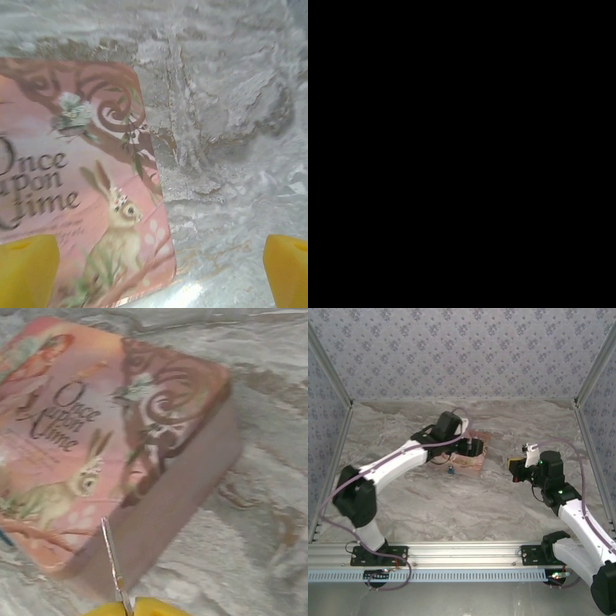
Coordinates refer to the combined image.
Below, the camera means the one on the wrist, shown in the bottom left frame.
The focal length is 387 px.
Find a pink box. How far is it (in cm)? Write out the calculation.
Position in the image: (94, 425)
Opposite edges: (9, 537), (162, 348)
Size in the image = √((162 − 9)² + (537 − 348)²) = 243 px
True size ≈ 17.7 cm
Distance = focal length × true size / size in the image = 387 × 17.7 / 243 = 28.2 cm
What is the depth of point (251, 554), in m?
0.27
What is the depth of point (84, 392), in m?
0.30
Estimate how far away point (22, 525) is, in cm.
24.4
